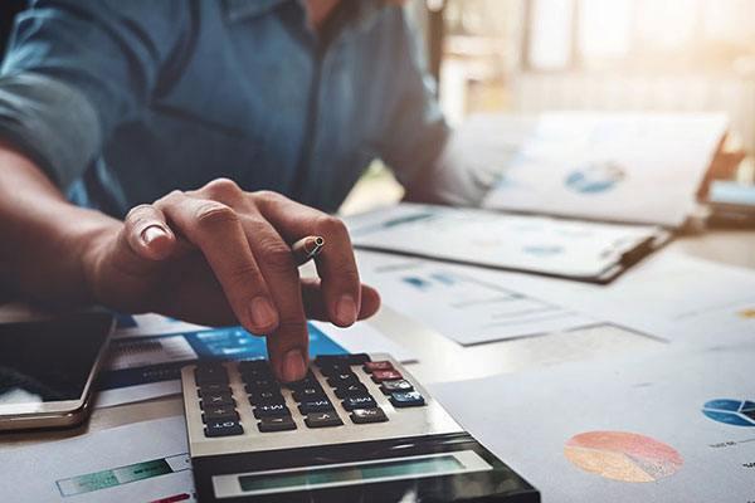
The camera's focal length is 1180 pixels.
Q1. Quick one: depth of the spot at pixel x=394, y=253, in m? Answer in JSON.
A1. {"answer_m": 0.963}

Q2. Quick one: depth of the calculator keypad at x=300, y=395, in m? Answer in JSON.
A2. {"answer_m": 0.557}

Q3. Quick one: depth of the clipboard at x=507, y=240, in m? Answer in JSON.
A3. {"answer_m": 0.990}

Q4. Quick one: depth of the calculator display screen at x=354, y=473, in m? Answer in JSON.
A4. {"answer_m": 0.484}

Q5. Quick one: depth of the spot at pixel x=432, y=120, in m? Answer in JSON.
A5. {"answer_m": 1.347}

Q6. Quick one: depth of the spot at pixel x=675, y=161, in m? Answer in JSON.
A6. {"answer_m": 1.103}

